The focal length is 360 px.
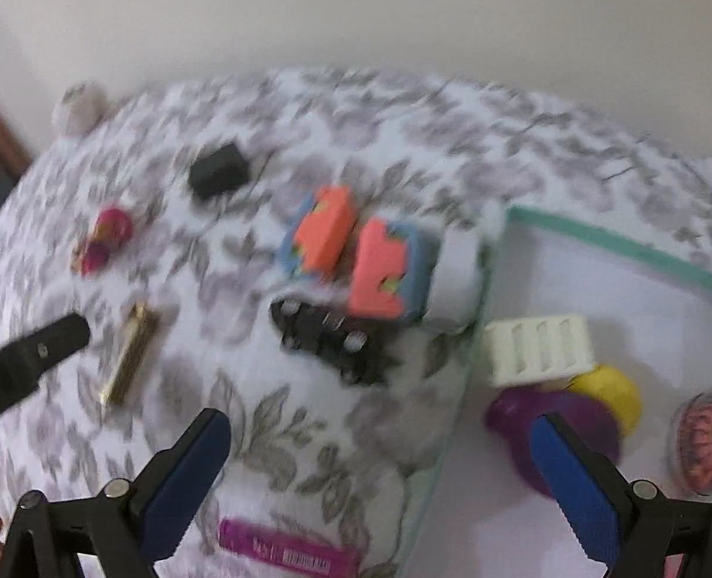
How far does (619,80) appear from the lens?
27.0 centimetres

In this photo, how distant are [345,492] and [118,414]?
0.180 meters

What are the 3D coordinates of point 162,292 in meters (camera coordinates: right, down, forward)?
(-0.158, 0.001, 0.264)

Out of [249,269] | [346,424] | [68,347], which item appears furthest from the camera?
[249,269]

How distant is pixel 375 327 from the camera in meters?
0.218

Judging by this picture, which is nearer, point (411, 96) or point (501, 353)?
point (501, 353)

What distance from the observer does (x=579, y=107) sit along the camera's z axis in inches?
11.79

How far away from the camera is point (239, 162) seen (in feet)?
0.941

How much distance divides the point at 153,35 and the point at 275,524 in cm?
68.0

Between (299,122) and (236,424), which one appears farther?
(299,122)

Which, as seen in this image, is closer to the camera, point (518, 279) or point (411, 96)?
point (518, 279)

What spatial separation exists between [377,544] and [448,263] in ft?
0.519

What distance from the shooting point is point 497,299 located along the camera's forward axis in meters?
0.213

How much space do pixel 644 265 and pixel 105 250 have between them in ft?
1.507

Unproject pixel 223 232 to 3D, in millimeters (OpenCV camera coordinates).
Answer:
(-109, -47, 282)

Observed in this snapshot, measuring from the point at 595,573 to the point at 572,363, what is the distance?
0.435ft

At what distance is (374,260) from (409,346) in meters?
0.056

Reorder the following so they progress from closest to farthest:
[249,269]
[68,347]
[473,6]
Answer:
[68,347]
[249,269]
[473,6]

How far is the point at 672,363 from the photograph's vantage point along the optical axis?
6.65 inches

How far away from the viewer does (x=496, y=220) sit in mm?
245

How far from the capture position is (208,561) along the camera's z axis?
0.535ft

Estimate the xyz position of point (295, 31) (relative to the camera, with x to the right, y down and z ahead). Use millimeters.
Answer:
(-82, -332, 376)

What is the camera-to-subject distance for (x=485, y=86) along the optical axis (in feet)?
1.081
